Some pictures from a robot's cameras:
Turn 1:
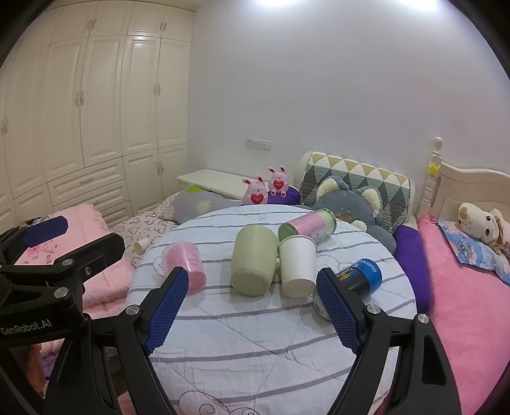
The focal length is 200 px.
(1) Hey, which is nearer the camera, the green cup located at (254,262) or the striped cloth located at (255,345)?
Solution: Comparing how far the green cup located at (254,262) and the striped cloth located at (255,345) are from the camera, the nearer is the striped cloth.
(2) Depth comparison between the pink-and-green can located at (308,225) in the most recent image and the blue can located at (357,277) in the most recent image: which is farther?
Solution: Looking at the pink-and-green can located at (308,225) in the most recent image and the blue can located at (357,277) in the most recent image, the one further back is the pink-and-green can.
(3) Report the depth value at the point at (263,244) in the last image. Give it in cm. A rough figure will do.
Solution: The estimated depth of the point at (263,244) in the last image from the camera is 31 centimetres.
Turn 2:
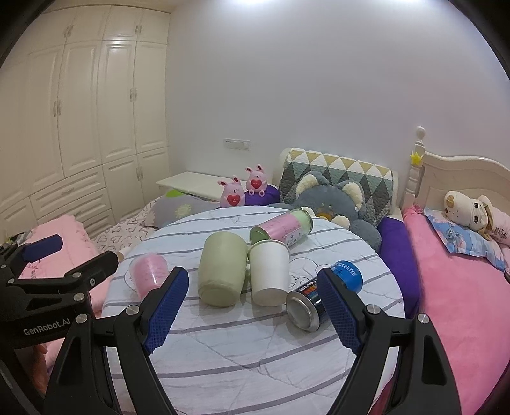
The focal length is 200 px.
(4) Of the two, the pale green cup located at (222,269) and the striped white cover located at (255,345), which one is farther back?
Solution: Between the pale green cup located at (222,269) and the striped white cover located at (255,345), the more distant from the lens is the pale green cup.
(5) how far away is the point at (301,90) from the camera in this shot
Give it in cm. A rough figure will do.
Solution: In this image, the depth of the point at (301,90) is roughly 101 centimetres.
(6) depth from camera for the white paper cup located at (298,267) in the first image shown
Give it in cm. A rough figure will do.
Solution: The white paper cup located at (298,267) in the first image shown lies at roughly 28 centimetres from the camera.
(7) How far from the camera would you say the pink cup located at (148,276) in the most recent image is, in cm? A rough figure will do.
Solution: In camera coordinates, the pink cup located at (148,276) in the most recent image has a depth of 24 centimetres.
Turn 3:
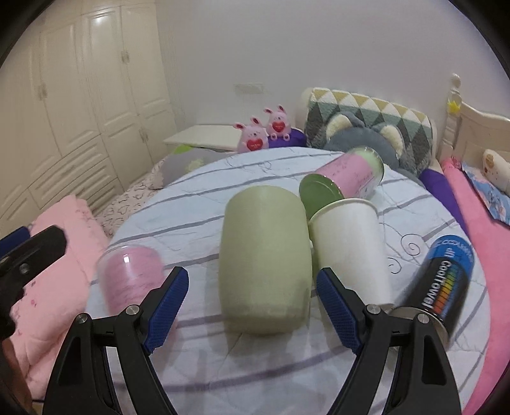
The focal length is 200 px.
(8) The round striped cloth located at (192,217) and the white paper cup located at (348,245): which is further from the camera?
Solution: Comparing the round striped cloth located at (192,217) with the white paper cup located at (348,245), the object at greater depth is the round striped cloth.
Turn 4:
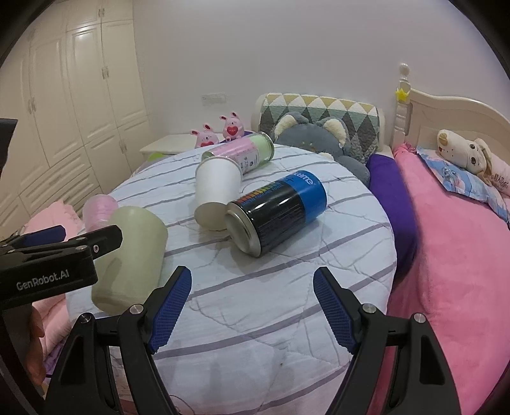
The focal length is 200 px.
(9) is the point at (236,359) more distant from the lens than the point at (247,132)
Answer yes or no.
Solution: No
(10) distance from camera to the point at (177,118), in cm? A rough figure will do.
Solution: Looking through the camera, the point at (177,118) is about 151 centimetres away.
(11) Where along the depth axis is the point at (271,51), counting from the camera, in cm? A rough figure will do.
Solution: Seen from the camera, the point at (271,51) lies at a depth of 86 centimetres.
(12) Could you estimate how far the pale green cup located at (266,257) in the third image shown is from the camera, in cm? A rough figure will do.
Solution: The pale green cup located at (266,257) in the third image shown has a depth from the camera of 12 centimetres.
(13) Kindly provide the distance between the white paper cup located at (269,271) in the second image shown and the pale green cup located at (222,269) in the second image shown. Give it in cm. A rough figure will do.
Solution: The distance from the white paper cup located at (269,271) in the second image shown to the pale green cup located at (222,269) in the second image shown is 7 centimetres.
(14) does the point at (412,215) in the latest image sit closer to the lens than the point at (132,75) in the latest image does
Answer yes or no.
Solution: Yes
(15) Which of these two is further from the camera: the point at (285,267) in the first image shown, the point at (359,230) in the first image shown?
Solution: Of the pair the point at (285,267) in the first image shown and the point at (359,230) in the first image shown, the one farther out is the point at (359,230) in the first image shown.
